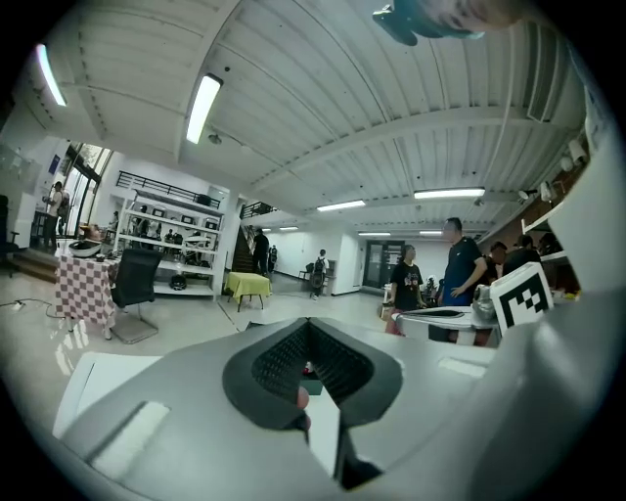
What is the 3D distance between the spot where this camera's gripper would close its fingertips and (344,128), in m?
2.307

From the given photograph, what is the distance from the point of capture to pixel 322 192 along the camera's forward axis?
11.901 feet

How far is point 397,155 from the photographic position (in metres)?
1.865

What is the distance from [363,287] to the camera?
5990mm

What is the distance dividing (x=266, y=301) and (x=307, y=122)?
3726 millimetres

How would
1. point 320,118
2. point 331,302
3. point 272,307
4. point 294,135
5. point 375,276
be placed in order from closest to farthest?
point 320,118
point 294,135
point 272,307
point 331,302
point 375,276

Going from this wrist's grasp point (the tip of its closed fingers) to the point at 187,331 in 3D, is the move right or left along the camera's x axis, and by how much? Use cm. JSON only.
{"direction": "left", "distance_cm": 157.9}

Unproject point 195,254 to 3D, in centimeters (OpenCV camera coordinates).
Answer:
(-276.0, 21.3, 311.9)

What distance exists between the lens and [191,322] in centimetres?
168.7

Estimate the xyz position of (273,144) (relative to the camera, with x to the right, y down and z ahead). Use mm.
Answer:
(-566, -1707, 2145)

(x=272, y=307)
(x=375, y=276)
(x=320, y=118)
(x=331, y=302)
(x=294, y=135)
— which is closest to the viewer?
(x=320, y=118)

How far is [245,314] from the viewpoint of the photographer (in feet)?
8.197

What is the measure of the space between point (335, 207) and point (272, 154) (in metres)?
1.742

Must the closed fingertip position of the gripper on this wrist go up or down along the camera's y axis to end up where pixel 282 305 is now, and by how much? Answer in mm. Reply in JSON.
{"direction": "down", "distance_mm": 1415}

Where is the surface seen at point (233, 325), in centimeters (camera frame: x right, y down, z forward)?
(-115.2, 123.4, 199.6)

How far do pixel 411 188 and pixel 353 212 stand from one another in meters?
2.153

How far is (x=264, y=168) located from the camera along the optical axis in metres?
2.916

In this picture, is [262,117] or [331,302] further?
[331,302]

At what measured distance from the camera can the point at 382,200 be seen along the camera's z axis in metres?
3.328

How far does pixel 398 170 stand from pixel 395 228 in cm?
307.7

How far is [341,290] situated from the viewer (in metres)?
5.494

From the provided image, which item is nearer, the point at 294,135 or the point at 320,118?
the point at 320,118

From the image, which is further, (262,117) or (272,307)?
(272,307)

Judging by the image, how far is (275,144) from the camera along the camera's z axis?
214.0 centimetres

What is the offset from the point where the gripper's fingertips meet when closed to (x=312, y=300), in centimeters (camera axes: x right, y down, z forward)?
(15.0, 162.1, 423.9)

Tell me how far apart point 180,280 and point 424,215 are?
6367mm

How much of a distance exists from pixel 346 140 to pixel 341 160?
0.576m
